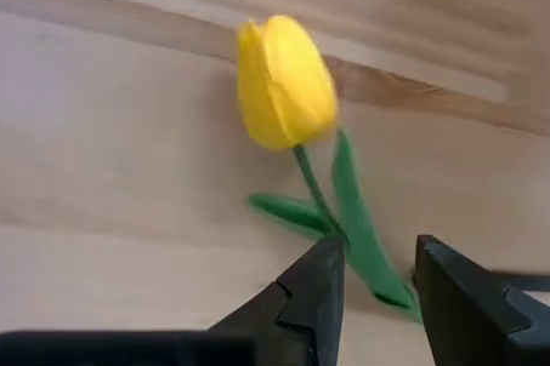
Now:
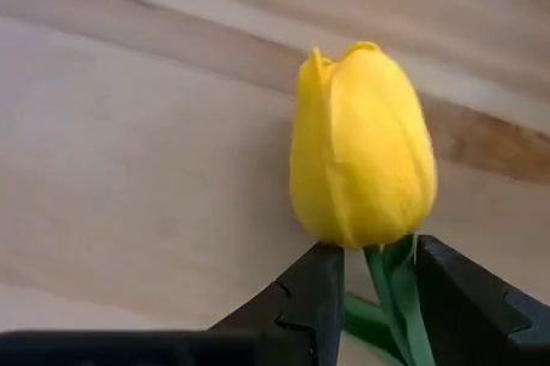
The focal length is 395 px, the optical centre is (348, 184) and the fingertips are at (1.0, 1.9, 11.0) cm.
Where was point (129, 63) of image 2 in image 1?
[99, 42]
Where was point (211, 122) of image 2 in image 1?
[168, 82]
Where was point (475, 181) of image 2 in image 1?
[354, 111]
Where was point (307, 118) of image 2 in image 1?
[248, 59]
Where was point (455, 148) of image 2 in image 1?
[338, 88]
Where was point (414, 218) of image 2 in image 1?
[325, 115]
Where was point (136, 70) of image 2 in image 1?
[105, 47]
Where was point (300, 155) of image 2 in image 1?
[246, 85]
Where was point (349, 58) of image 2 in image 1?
[271, 21]
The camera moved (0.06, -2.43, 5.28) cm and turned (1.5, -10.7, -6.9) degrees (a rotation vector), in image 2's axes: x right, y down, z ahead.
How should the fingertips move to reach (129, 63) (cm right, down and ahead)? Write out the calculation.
Match in image 1: (99, 42)
Lens distortion: small
Corrected for the turn = (99, 42) rotated by (-1.5, 10.7, 6.9) degrees = (210, 43)
Parallax in x = 210 - 129 = 81 px
Pixels from centre = 210 - 348 = -138 px
Depth = (focal length · move right - pixels from centre · move ahead) / parallax = (395 · 0.06 - (-138) · 5.28) / 81 = (23.7 - (-728.64)) / 81 = 752.34 / 81 = 9.3 cm
Right of the camera = (x - centre x) · depth / focal length = (129 - 348) · 9.3 / 395 = -5.2 cm
Down from the camera = (y - centre y) · depth / focal length = (63 - 184) · 9.3 / 395 = -2.8 cm
From the fingertips = (right, down, depth) - fingertips = (-5.2, -2.8, 9.3) - (1.0, 1.9, 11.0) = (-6.2, -4.7, -1.7) cm
If I closed now, would that point be between the fingertips? no
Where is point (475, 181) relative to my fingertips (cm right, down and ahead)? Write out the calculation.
Match in image 1: (354, 111)
Lens distortion: small
Corrected for the turn = (354, 111) rotated by (-1.5, 10.7, 6.9) degrees = (437, 126)
Parallax in y = 126 - 181 = -55 px
Pixels from centre = 126 - 184 = -58 px
Depth = (focal length · move down - pixels from centre · move ahead) / parallax = (395 · (-2.43) - (-58) · 5.28) / (-55) = (-959.85 - (-306.24)) / (-55) = -653.61 / (-55) = 11.9 cm
Right of the camera = (x - centre x) · depth / focal length = (475 - 348) · 11.9 / 395 = 3.8 cm
Down from the camera = (y - centre y) · depth / focal length = (181 - 184) · 11.9 / 395 = -0.1 cm
From the fingertips = (right, down, depth) - fingertips = (3.8, -0.1, 11.9) - (1.0, 1.9, 11.0) = (2.8, -2.0, 0.9) cm
If I closed now, would that point be between the fingertips? no
